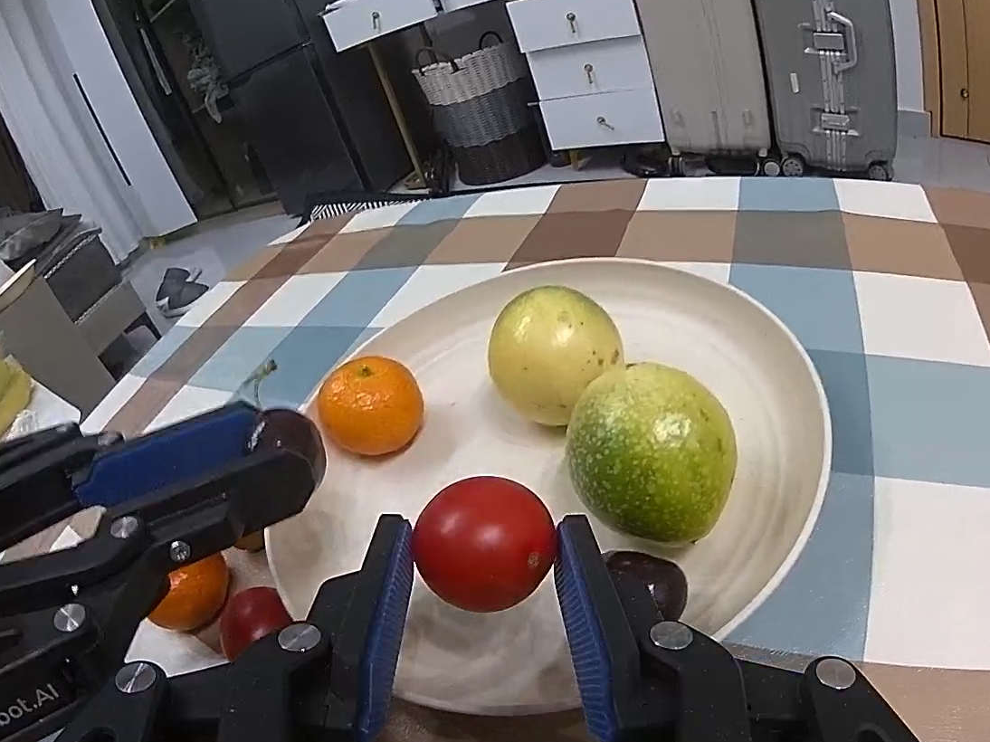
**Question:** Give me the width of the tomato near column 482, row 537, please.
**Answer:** 31mm

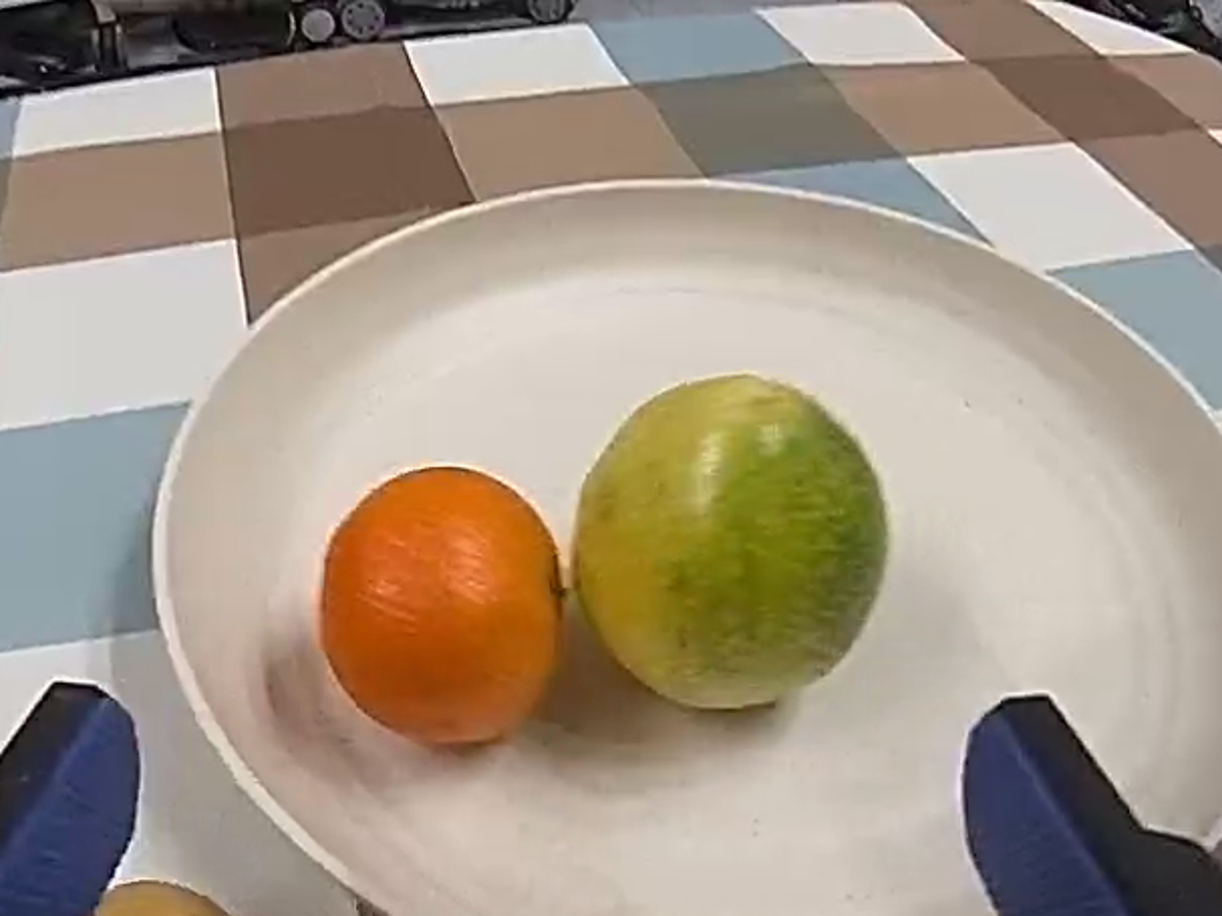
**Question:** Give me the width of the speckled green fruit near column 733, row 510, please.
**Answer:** 52mm

